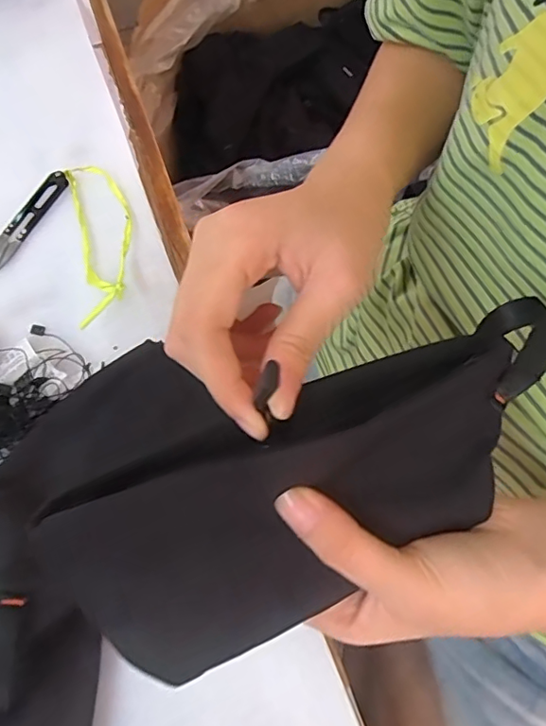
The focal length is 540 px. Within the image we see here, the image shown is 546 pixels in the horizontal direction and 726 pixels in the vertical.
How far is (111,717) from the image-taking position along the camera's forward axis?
12.49 inches

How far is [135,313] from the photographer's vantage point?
40.0cm

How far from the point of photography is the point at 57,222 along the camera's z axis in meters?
0.419

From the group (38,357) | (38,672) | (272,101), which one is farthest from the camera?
(272,101)

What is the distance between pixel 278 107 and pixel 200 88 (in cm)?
15.5

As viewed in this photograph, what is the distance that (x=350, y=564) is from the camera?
21.6 centimetres

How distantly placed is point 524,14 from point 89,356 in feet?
1.075

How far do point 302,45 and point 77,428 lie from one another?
0.964 metres

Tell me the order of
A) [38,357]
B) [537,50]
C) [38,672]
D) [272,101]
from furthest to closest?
[272,101]
[38,357]
[38,672]
[537,50]

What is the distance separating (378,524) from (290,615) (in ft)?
0.161

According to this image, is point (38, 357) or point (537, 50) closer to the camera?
point (537, 50)

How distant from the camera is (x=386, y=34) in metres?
0.322

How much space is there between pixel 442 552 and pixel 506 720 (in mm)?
227

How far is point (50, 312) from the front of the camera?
398mm

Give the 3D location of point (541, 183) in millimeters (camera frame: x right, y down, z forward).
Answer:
(119, -82, 240)

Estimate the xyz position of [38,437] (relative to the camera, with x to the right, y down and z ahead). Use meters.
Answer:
(-0.149, 0.044, 0.340)

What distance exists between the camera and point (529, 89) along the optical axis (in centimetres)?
22.1

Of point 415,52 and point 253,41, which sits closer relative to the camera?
point 415,52

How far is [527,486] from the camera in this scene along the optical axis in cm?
32.0

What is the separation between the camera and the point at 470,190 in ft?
0.894

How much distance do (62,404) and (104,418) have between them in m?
0.031

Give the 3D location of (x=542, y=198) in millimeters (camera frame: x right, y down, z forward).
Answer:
(120, -76, 244)

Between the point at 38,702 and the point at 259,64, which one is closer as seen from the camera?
the point at 38,702
